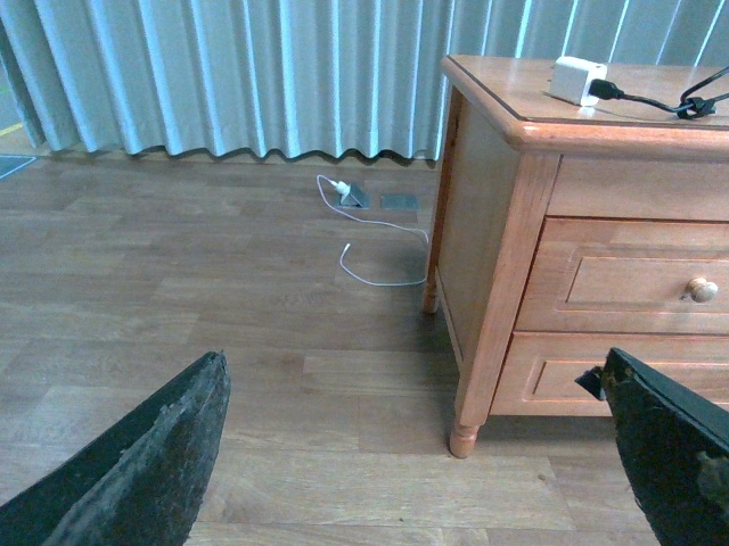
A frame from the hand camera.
Question: Pixel <276, 243>: less than 3 m from camera? Answer yes or no.
Answer: Yes

Question: Which object has the greater depth, pixel <88, 283> or pixel <591, 105>?
Answer: Pixel <88, 283>

Question: Which is farther away in this picture, pixel <452, 73> or pixel <40, 284>?
Answer: Pixel <40, 284>

Question: In terms of depth, which comes first from the camera: pixel <272, 322> or pixel <146, 420>?
Answer: Pixel <146, 420>

Question: Now find how far pixel <276, 243> is from pixel <88, 283>.
Answer: Approximately 0.448 m

Question: How far is it from pixel <452, 73> over to pixel <146, 420>?
Answer: Approximately 0.658 m

